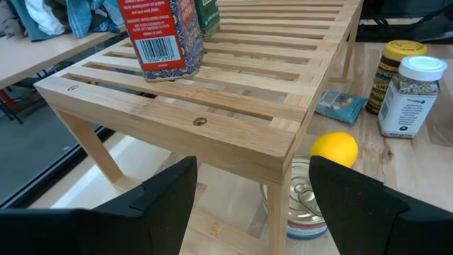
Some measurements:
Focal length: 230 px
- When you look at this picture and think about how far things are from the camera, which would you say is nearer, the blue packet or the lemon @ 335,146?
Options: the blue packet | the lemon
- the lemon
